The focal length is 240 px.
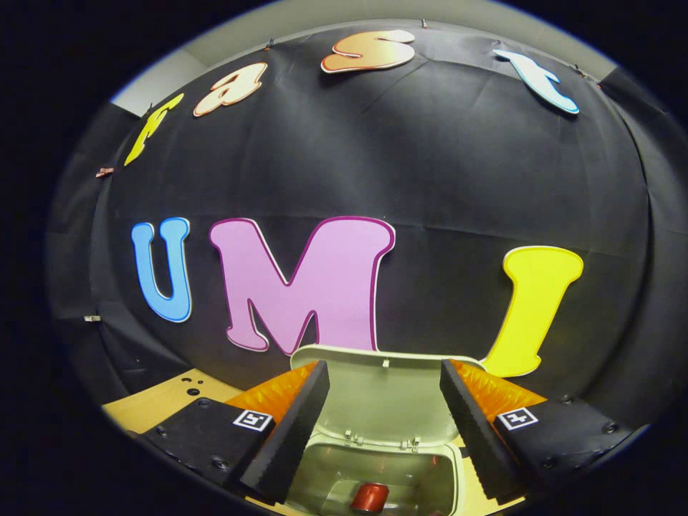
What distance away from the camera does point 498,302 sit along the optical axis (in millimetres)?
286

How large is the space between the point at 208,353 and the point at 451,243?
0.684 metres

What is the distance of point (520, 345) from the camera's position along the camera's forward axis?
0.282 m

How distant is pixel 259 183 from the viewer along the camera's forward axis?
0.362m

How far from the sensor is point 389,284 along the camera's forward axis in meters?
0.330

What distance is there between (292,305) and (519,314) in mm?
376

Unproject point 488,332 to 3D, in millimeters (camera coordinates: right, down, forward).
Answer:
(228, 138, 299)

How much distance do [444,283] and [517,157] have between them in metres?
0.255

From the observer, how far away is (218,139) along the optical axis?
0.370 m

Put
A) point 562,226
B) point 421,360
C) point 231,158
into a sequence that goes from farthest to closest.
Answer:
point 231,158, point 562,226, point 421,360

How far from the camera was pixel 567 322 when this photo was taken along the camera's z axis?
0.807 ft

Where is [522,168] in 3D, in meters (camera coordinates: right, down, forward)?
(0.259, -0.160, 0.243)

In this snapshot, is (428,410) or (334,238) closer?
(428,410)

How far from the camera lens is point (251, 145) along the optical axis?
14.05 inches

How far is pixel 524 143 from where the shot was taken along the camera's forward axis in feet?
0.766

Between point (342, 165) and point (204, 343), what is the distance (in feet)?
1.958

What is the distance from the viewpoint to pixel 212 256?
41.1 cm

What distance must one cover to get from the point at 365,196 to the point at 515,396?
31.3 cm

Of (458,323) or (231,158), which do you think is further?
(231,158)

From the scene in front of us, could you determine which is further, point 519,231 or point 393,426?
point 519,231

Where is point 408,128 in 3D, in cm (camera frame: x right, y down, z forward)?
(8.6, -22.4, 28.7)

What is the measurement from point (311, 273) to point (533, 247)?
1.129 feet

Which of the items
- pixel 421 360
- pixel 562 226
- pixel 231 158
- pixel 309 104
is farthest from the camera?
pixel 231 158
